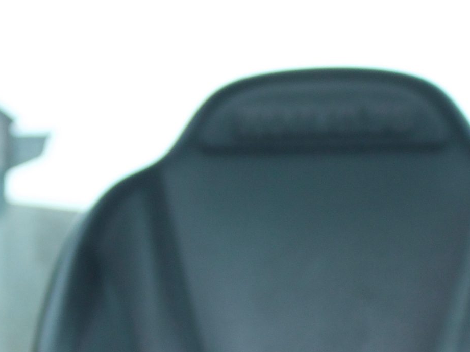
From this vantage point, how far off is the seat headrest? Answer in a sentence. It's about 134cm away.
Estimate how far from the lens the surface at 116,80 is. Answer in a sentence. I'd say 185cm.
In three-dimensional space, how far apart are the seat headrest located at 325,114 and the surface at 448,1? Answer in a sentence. It's about 44cm.
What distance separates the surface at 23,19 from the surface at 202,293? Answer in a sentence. They're about 69cm apart.
